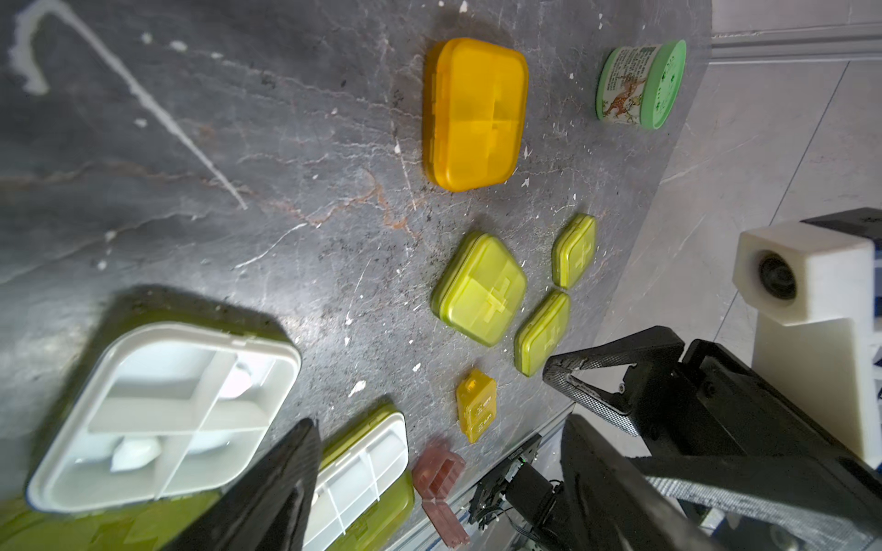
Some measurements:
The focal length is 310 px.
Hauling the green-lidded jar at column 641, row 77 over to the green lid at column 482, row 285, which side of the green-lidded jar is the trailing side, left or right? Answer in JSON.

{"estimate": "right"}

If this photo were flipped horizontally, which side of the green-lidded jar would the green lid appear on, right or left? Answer in JSON.

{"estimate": "right"}

With pixel rows counted downward from the top edge, which has the larger row number, the green lid or the green-lidded jar? Answer in JSON.

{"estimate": "the green lid"}

Scanning this image right to left, as in Arabic, would you reach the white four-cell tray at column 185, row 389 before or after the centre? Answer in JSON.

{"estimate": "after"}

